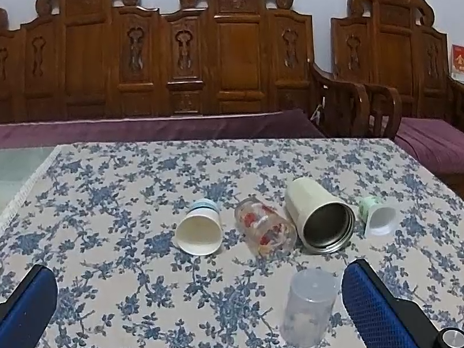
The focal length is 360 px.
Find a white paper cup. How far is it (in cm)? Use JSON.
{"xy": [199, 232], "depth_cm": 52.7}
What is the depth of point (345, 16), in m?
1.525
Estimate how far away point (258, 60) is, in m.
1.551
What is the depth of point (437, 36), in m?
1.490
